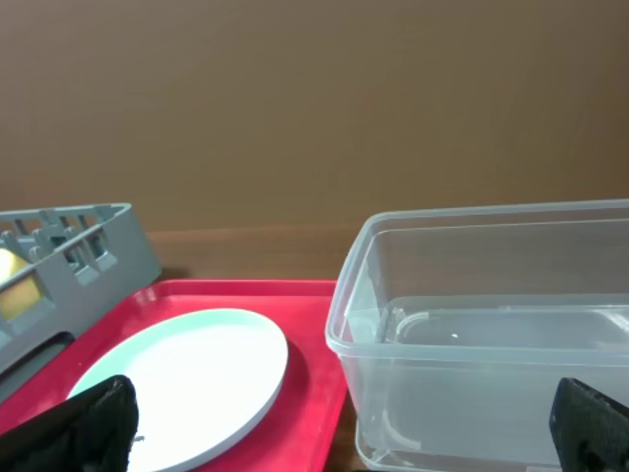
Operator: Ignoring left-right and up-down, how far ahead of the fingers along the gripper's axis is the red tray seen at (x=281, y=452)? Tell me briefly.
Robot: 136 millimetres ahead.
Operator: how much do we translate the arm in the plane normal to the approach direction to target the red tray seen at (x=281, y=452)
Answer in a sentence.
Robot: The offset is 43 millimetres left and 185 millimetres down.
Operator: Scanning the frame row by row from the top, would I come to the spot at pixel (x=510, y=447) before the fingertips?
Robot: No.
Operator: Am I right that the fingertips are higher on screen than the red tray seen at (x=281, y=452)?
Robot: Yes.
